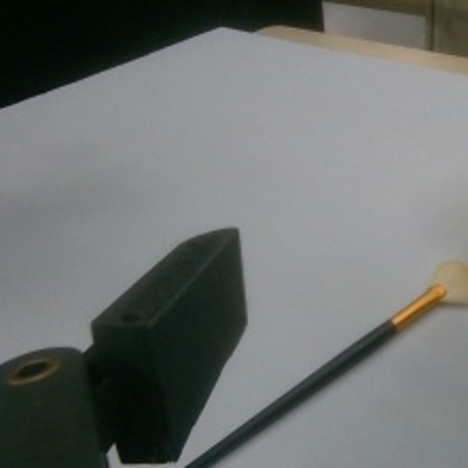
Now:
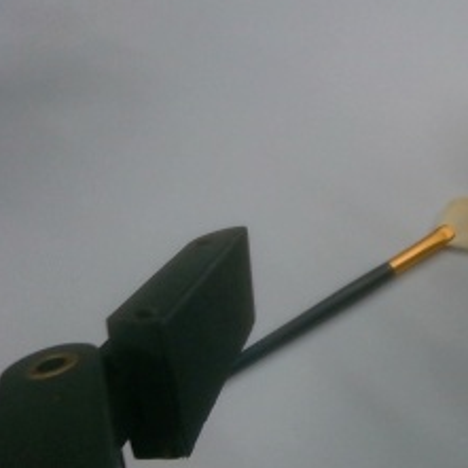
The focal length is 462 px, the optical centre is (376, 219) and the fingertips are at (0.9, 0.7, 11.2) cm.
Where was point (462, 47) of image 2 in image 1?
[431, 146]
